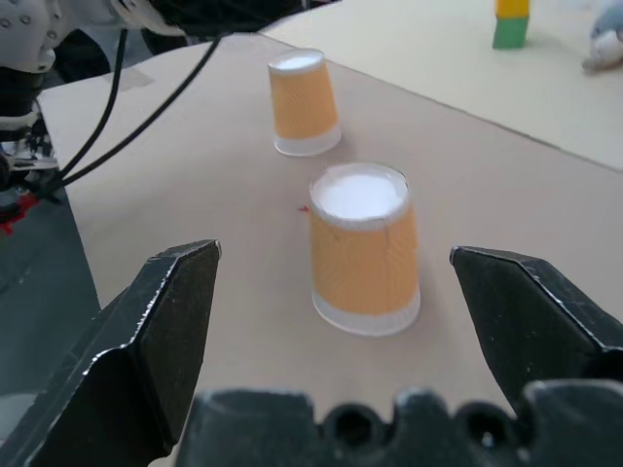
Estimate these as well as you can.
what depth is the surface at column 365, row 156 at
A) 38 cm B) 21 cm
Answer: A
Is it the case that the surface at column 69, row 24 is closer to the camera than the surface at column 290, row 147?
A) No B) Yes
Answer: B
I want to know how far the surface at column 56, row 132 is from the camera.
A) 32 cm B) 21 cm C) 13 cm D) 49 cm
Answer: D
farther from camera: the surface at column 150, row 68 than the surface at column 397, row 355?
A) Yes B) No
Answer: A
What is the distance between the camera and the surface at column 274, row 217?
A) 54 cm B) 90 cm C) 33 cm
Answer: C
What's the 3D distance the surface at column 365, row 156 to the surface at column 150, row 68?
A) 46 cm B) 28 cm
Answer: A
